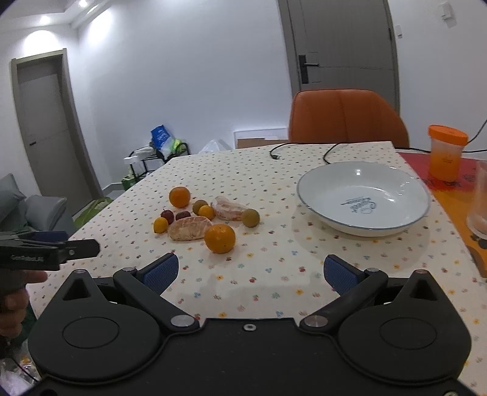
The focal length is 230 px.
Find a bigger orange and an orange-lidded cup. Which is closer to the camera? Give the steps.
Bigger orange: pixel (220, 235), depth ≈ 27.6 cm
Orange-lidded cup: pixel (443, 158), depth ≈ 34.0 cm
Comparison: 27.6 < 34.0
Closer to the camera: bigger orange
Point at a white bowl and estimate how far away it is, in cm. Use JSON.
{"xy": [361, 198], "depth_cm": 34.0}
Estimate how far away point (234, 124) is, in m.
1.870
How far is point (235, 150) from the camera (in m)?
0.683
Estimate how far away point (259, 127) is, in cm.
183.9
